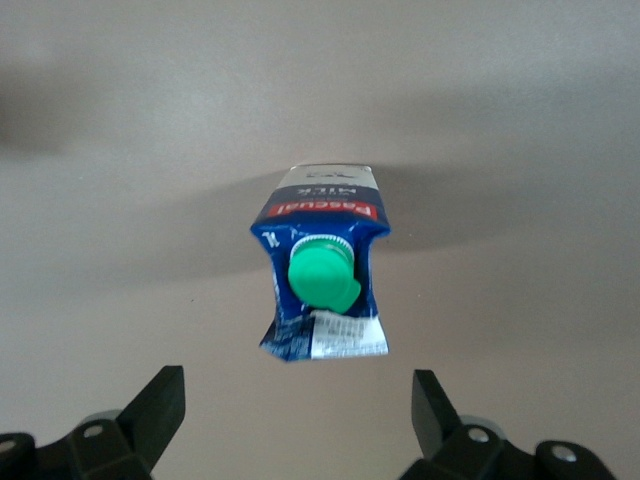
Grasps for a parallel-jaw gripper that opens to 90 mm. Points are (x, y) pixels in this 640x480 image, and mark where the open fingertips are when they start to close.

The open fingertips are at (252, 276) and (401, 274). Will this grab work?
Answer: Yes

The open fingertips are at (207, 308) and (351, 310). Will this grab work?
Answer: No

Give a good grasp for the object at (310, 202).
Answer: [[258, 272], [391, 265]]

